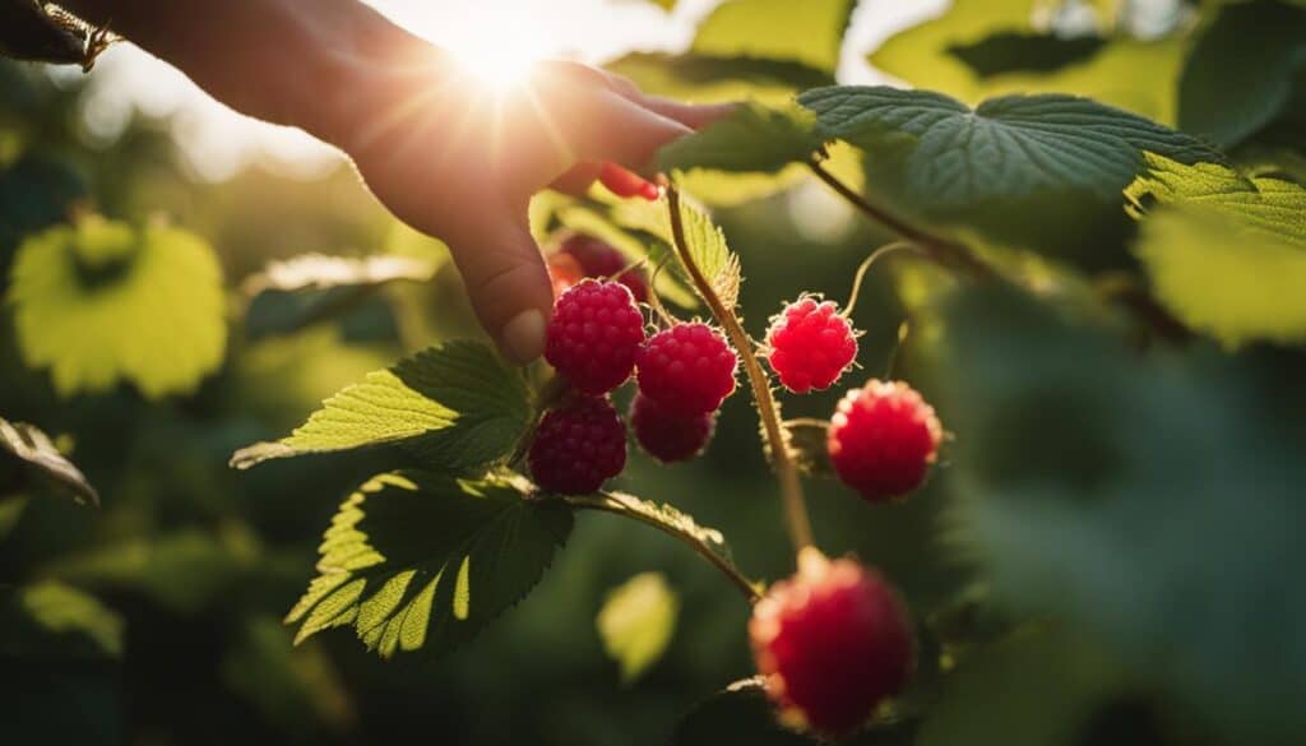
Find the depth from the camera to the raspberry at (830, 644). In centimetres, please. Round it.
20 centimetres

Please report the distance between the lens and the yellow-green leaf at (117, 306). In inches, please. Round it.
18 inches

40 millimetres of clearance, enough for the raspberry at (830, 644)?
yes

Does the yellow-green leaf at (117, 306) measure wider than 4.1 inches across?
no

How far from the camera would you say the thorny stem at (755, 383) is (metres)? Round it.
0.25 metres

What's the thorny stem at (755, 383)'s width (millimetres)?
3 millimetres

